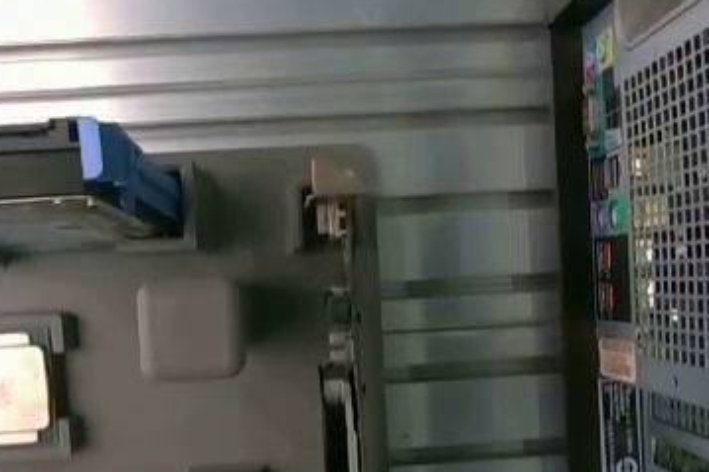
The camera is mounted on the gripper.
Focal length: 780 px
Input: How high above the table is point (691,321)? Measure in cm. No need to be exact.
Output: About 10 centimeters
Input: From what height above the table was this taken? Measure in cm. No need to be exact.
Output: About 37 centimeters
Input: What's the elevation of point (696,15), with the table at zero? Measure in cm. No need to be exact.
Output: About 12 centimeters
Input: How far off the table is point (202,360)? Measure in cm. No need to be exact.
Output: About 15 centimeters
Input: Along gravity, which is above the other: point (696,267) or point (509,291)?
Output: Point (696,267)
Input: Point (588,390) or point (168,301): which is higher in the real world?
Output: Point (168,301)
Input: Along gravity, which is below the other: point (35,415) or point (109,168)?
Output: Point (35,415)
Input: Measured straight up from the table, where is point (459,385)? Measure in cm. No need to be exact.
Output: About 0 centimeters
